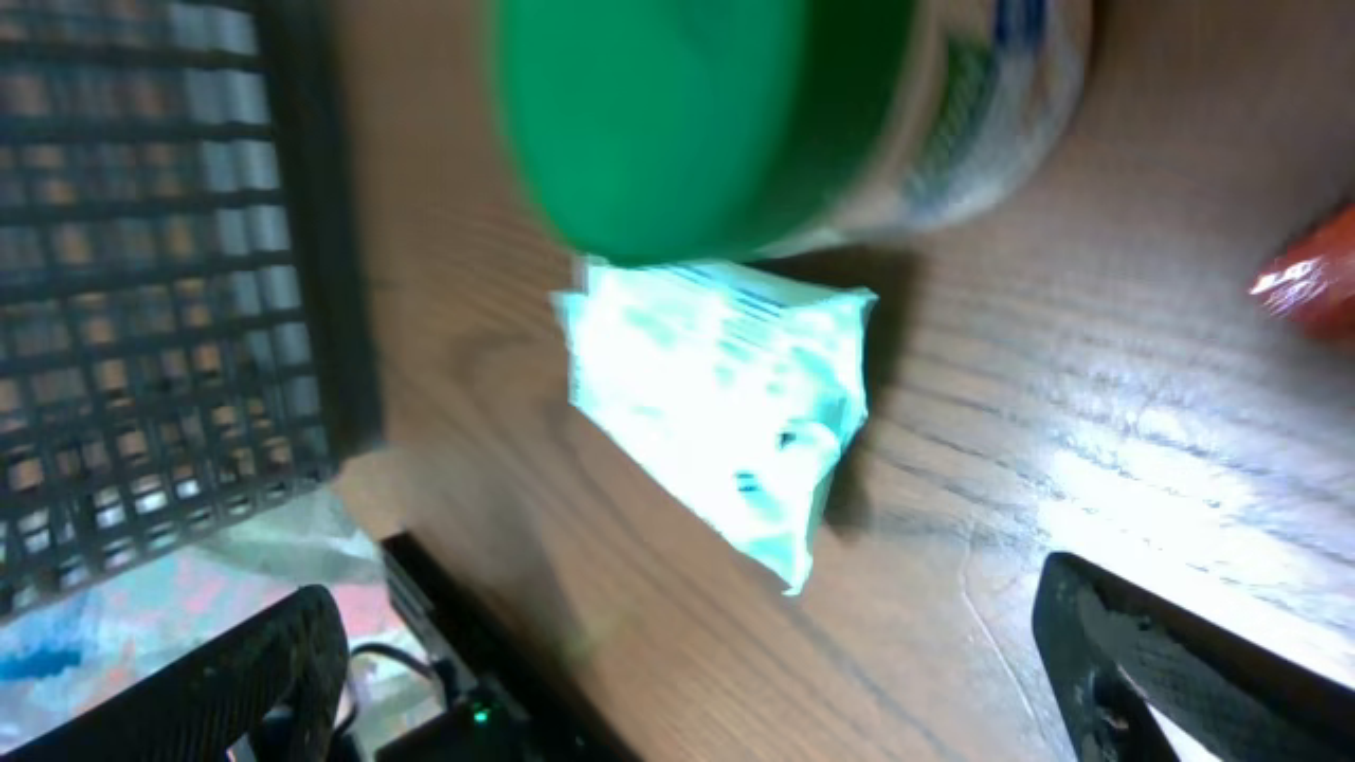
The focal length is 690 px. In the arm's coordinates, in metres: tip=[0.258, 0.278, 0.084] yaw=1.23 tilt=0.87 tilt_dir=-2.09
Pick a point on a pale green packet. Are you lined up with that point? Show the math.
Pale green packet: at (716, 348)
Spot straight below the gripper: (987, 462)
Offset right in the image ≈ -0.061 m
Offset up in the image ≈ 0.017 m
Image right, in the arm's axes = (cos(yaw), sin(yaw)) = (cos(1.23), sin(1.23)) = (0.334, 0.942)
Image up, in the arm's axes = (-sin(yaw), cos(yaw)) = (-0.942, 0.334)
Move = offset right × image right + offset up × image up = -0.061 × (0.334, 0.942) + 0.017 × (-0.942, 0.334) = (-0.036, -0.052) m
Goal = tip + move = (0.258, 0.278) + (-0.036, -0.052) = (0.222, 0.226) m
Distance to move = √((-0.036)² + (-0.052)²) = 0.063 m
Lined up (within 0.02 m)? 0.063 ≥ 0.02, so no
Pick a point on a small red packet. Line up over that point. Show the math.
Small red packet: at (1305, 284)
Spot straight below the gripper: (987, 462)
Offset right in the image ≈ 0.045 m
Offset up in the image ≈ 0.044 m
Image right, in the arm's axes = (cos(yaw), sin(yaw)) = (cos(1.23), sin(1.23)) = (0.334, 0.942)
Image up, in the arm's axes = (-sin(yaw), cos(yaw)) = (-0.942, 0.334)
Move = offset right × image right + offset up × image up = 0.045 × (0.334, 0.942) + 0.044 × (-0.942, 0.334) = (-0.026, 0.057) m
Goal = tip + move = (0.258, 0.278) + (-0.026, 0.057) = (0.232, 0.335) m
Distance to move = √((-0.026)² + 0.057²) = 0.063 m
Lined up to begin with (within 0.02 m)? 0.063 ≥ 0.02, so no
